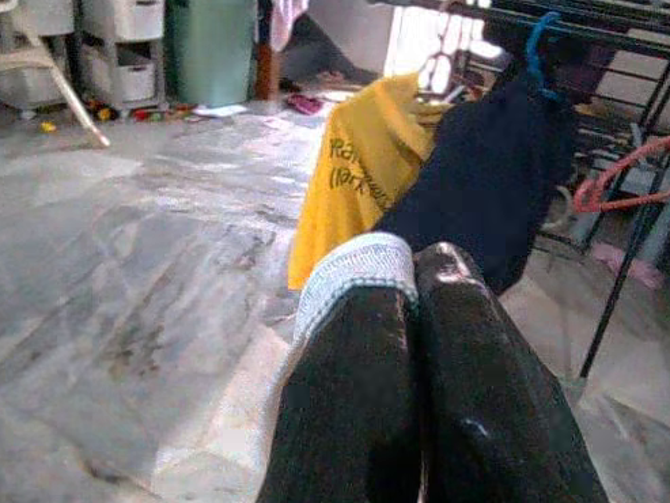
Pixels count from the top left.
range to the point at (367, 340)	7 centimeters
3D dist the point at (40, 491) to the point at (553, 11)	113 centimeters
farthest of the point at (72, 400) and the point at (553, 11)	the point at (72, 400)
the point at (40, 491) depth from viewpoint	95 centimeters
